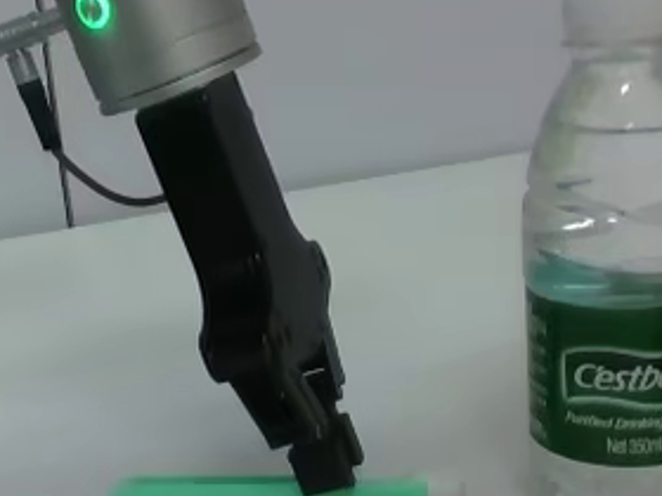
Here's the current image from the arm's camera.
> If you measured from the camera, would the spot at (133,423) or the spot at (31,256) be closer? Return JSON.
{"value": "spot at (133,423)"}
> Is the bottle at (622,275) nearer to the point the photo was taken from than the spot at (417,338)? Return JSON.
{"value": true}
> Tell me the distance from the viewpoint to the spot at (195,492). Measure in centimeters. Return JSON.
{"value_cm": 51.0}
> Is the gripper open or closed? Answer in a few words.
Hard to tell from this side view
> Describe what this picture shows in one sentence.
A black robot gripper on a silver mount points down toward a green object on a white surface, with a labelled plastic bottle at the right.
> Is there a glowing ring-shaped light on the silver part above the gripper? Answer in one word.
Yes
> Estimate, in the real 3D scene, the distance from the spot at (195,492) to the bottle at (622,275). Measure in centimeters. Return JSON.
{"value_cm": 17.0}
